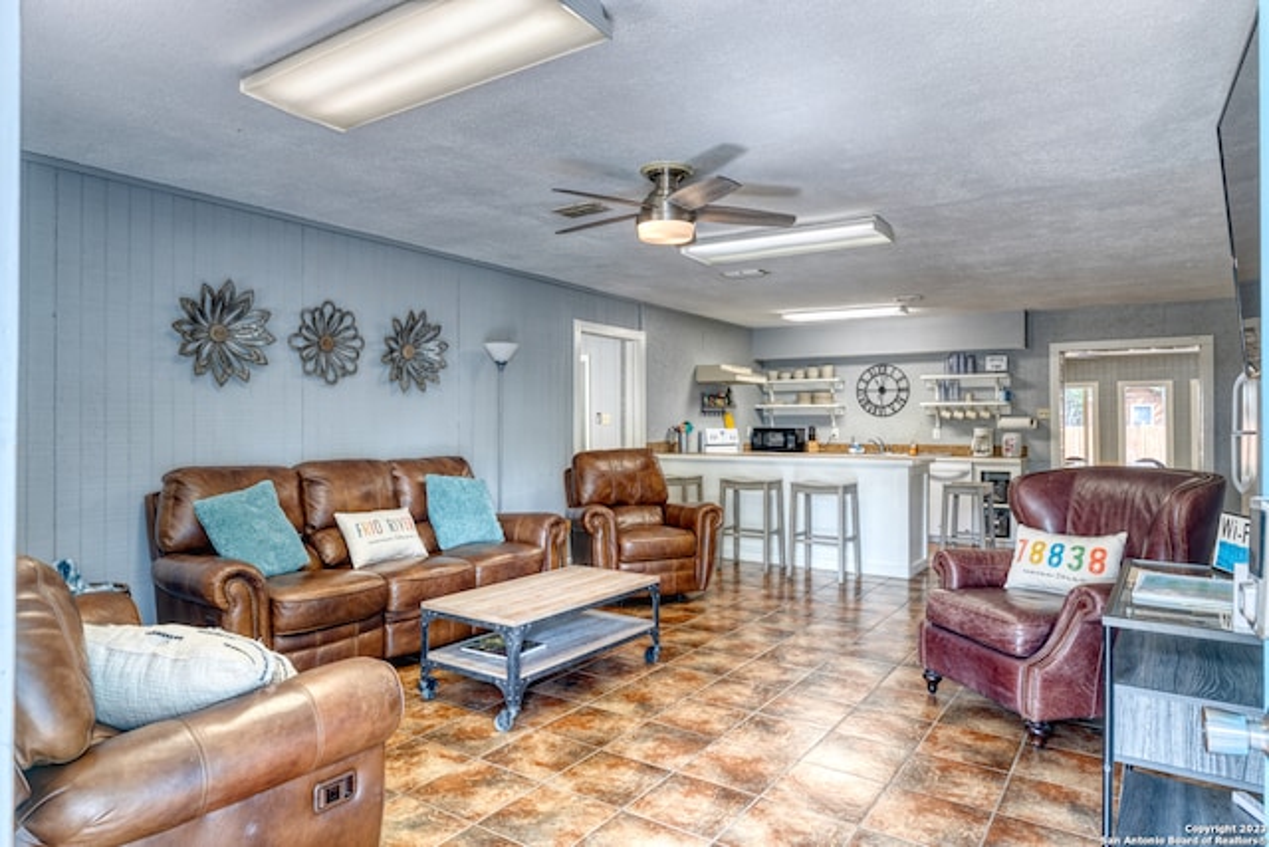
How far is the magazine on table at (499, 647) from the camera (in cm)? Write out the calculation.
Endpoints: (465, 643), (538, 652)
Actual span ≈ 33.6 cm
Span in the image = sqrt((538 - 465)^2 + (652 - 643)^2) = 74 px
Focal length ≈ 740 px
Distance from the camera = focal length * actual span / span in the image = 740 * 33.6 / 74 = 336.0 cm
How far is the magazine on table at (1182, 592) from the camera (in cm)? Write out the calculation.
Endpoints: (1132, 587), (1233, 598)
Actual span ≈ 28.9 cm
Span in the image = sqrt((1233 - 1132)^2 + (598 - 587)^2) = 102 px
Distance from the camera = focal length * actual span / span in the image = 740 * 28.9 / 102 = 209.7 cm
